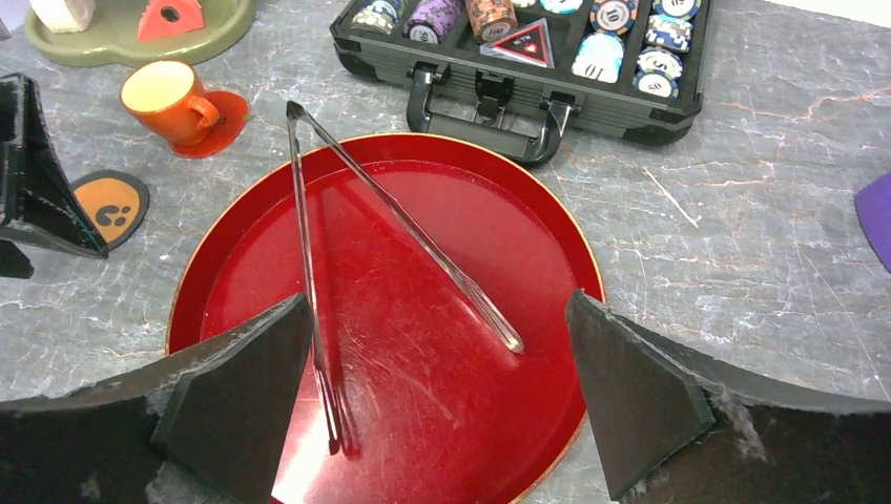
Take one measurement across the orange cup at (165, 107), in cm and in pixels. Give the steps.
Physical size ≈ 6.0 cm
Opposite edges: (147, 127), (197, 76)
Size in the image = √((197 - 147)² + (127 - 76)²) = 71 px
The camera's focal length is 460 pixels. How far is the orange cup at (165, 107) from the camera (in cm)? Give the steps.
Distance = focal length × physical size / size in the image = 460 × 6.0 / 71 = 38.9 cm
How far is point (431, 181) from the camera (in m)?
0.391
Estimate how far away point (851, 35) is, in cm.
47.1
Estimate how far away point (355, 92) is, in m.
0.451
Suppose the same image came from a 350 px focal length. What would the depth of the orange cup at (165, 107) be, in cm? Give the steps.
Distance = focal length × physical size / size in the image = 350 × 6.0 / 71 = 29.6 cm
